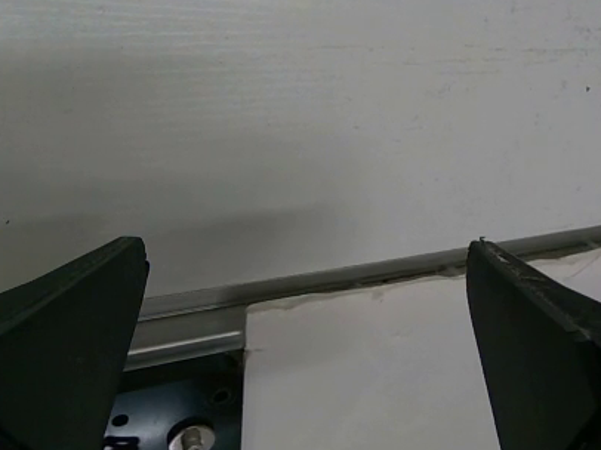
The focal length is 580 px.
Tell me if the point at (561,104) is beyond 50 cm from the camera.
No
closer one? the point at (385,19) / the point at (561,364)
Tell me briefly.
Going with the point at (561,364).
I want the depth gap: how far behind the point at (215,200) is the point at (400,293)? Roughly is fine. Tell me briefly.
5 cm more distance.
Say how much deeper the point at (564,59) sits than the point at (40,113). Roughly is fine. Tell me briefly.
6 cm behind.
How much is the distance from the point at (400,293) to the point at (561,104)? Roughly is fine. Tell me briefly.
Estimated: 11 cm.
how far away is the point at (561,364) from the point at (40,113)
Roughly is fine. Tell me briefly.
Roughly 16 cm in a straight line.
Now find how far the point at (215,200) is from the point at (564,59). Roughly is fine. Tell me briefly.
Close to 16 cm.
